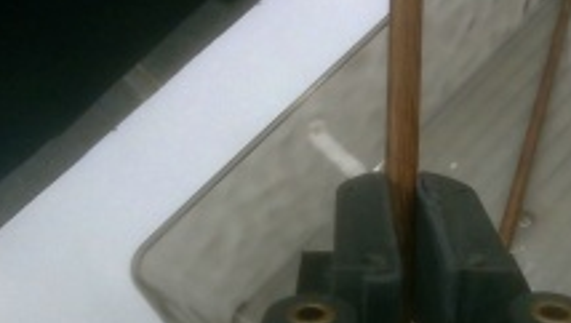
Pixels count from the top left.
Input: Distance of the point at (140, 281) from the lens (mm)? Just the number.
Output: 218
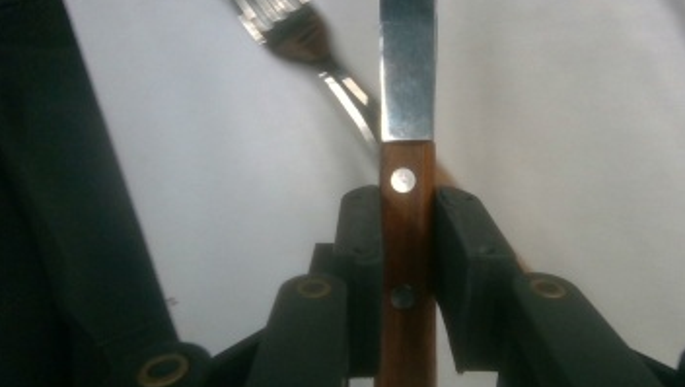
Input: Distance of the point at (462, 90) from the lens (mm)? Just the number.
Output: 153
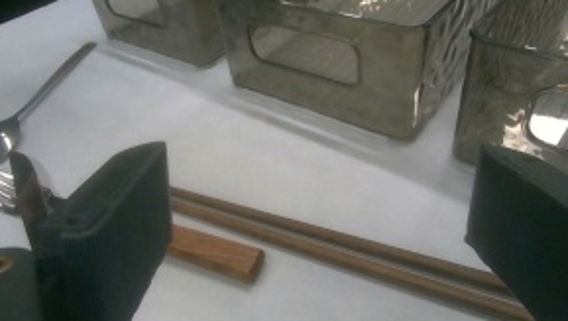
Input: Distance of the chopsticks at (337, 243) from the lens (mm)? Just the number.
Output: 213
